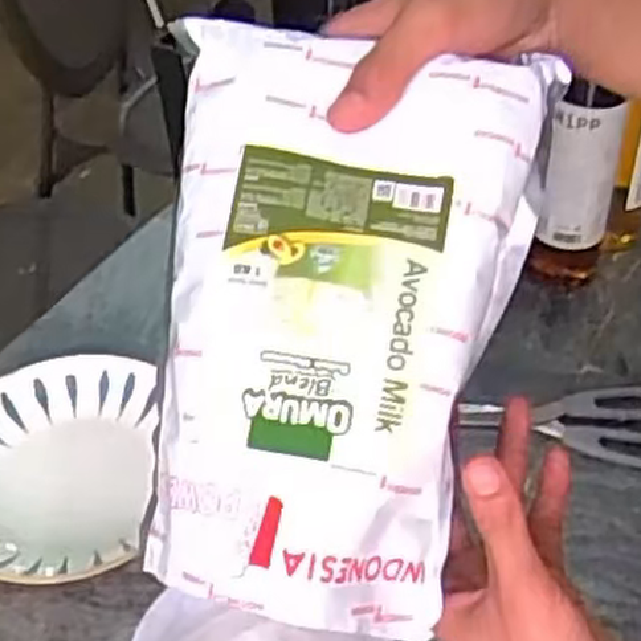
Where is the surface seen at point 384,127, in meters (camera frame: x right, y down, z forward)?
(0.027, -0.082, 0.430)

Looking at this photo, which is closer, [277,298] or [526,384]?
[277,298]

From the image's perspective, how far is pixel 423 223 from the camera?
417mm

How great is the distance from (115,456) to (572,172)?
0.439m

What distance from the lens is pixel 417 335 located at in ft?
1.313

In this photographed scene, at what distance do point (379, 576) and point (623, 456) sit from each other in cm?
44.3

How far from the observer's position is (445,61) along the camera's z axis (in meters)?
0.439

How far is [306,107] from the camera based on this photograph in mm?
434

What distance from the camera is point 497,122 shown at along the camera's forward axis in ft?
1.409

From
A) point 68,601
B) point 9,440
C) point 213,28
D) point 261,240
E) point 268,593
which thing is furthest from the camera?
point 9,440

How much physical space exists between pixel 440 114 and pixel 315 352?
0.117 m

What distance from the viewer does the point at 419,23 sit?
16.67 inches

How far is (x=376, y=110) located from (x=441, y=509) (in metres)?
0.167

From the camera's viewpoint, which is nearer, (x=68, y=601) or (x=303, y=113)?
(x=303, y=113)

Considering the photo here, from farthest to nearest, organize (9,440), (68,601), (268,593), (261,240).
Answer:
(9,440) > (68,601) > (261,240) > (268,593)

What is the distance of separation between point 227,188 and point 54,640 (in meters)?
0.401

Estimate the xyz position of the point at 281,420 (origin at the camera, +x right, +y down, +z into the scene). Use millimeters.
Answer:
(-15, 38, 394)

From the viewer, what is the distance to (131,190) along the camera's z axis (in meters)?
1.463

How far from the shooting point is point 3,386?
2.690ft

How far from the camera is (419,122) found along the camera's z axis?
1.409 feet

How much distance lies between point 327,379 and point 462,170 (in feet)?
0.345

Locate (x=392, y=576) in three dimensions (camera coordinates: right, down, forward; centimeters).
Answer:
(2.9, 10.0, 40.7)

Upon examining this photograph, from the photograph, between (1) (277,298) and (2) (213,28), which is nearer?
(1) (277,298)
